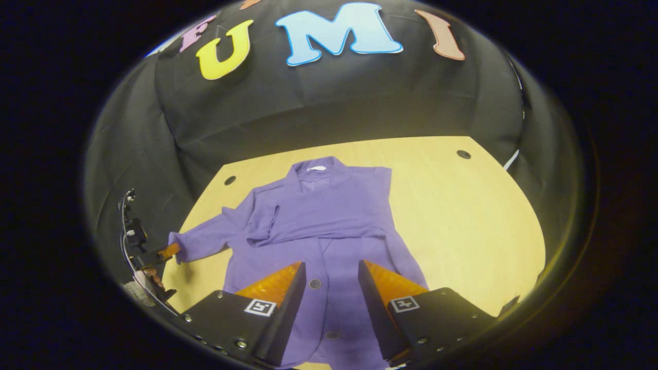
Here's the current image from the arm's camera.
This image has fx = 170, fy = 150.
From where the picture was taken, the table @ x=462, y=216 is about 26.1 centimeters away.
From where the picture was taken, pixel x=439, y=191 is about 32.5 centimeters away.
From where the picture was taken, pixel x=273, y=71 is about 37.7 centimeters away.
From where the picture was taken, pixel x=357, y=140 is about 56.0 centimeters away.
From where the picture was taken, pixel x=206, y=211 is about 43.2 centimeters away.
From where the picture was taken, pixel x=281, y=76 is about 39.0 centimeters away.
The real-world distance between pixel x=439, y=191 and the table @ x=462, y=216 is approximately 8.9 centimeters.
